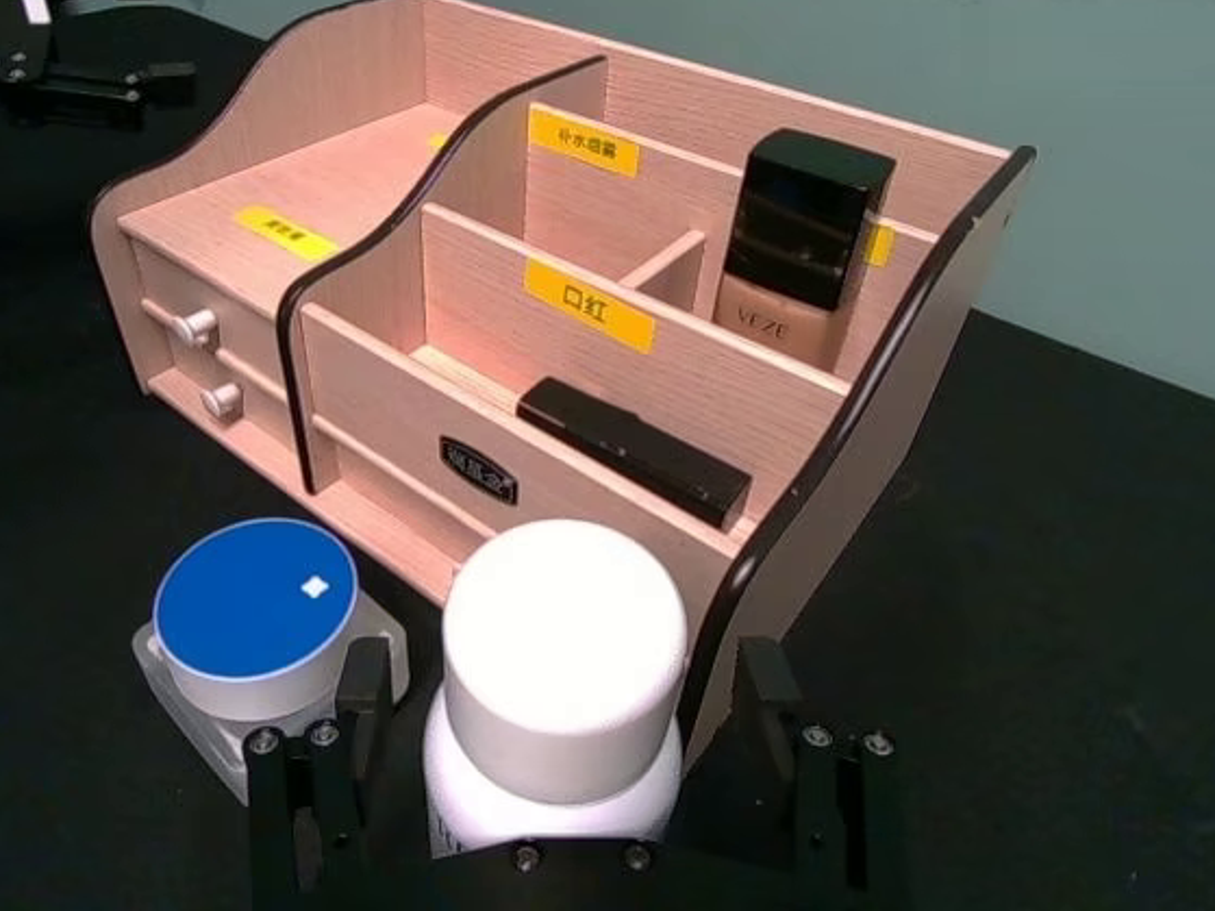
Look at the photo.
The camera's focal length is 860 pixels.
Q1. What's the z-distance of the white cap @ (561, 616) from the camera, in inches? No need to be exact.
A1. Depth: 5 inches.

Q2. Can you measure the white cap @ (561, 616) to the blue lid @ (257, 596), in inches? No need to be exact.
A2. That's roughly 5 inches.

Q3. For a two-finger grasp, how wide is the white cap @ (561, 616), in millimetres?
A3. Around 33 millimetres, I'd say.

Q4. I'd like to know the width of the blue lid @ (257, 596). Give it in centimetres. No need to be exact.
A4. I'd estimate 5 centimetres.

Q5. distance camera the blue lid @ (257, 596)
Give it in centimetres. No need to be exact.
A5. About 23 centimetres.

